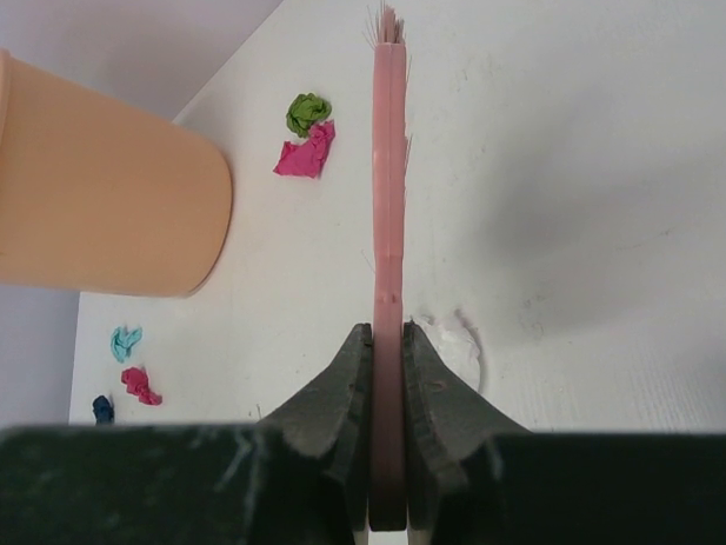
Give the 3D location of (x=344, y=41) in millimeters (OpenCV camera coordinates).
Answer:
(-18, -227, 501)

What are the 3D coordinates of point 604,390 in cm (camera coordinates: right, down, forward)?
(13.2, 6.4, 26.9)

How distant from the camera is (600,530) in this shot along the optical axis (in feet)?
0.09

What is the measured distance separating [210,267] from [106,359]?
1.137ft

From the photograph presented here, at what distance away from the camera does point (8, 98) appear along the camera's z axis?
1.473ft

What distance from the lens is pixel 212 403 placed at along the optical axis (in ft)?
1.87

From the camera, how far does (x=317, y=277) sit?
470mm

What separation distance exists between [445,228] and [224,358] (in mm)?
316

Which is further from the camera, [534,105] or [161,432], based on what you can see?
[534,105]

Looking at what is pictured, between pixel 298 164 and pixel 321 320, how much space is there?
16.1 cm

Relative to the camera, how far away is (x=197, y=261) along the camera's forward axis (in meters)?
0.60

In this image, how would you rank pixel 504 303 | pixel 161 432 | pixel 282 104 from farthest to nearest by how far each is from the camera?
pixel 282 104 > pixel 504 303 > pixel 161 432

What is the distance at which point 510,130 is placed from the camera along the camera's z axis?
0.34 m

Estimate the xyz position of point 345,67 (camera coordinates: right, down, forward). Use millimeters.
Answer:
(-17, -198, 492)

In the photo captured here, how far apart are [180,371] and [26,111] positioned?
12.86 inches

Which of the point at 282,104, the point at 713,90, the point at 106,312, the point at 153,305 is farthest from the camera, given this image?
the point at 106,312

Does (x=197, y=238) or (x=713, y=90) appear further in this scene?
(x=197, y=238)

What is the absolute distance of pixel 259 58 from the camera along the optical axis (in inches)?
24.55

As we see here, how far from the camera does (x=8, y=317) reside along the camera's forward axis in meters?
0.96

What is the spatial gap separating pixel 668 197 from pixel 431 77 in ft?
0.71

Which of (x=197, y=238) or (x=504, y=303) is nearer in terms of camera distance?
(x=504, y=303)

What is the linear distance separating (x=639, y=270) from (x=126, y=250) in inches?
18.93

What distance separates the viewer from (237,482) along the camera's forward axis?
1.25 inches
